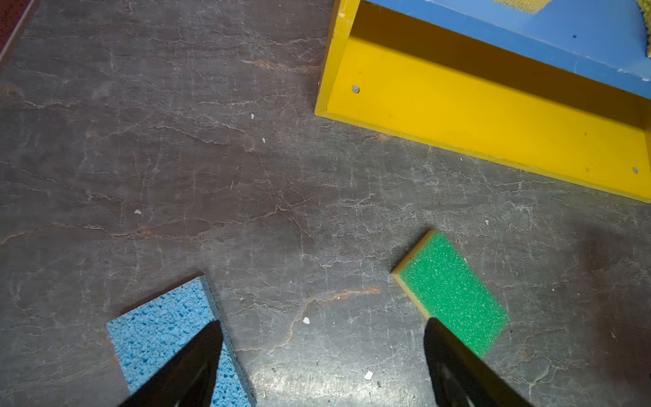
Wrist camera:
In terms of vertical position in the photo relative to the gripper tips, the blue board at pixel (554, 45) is further up.
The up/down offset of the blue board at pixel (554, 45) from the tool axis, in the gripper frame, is 106 mm up.
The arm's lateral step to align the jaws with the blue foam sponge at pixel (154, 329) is 141 mm left.
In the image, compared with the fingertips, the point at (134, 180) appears higher.
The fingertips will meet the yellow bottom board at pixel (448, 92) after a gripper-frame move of 163 mm right, 72 mm up and 262 mm forward.
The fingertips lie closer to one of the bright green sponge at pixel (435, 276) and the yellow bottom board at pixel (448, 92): the bright green sponge.
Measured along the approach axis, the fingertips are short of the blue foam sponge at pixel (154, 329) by 63 mm.
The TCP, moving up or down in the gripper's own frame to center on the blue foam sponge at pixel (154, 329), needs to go 88 mm down.
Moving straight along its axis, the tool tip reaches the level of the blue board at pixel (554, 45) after 117 mm.
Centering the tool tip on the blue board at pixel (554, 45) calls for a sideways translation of 154 mm right.
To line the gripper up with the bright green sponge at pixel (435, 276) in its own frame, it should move 116 mm right and 84 mm down.
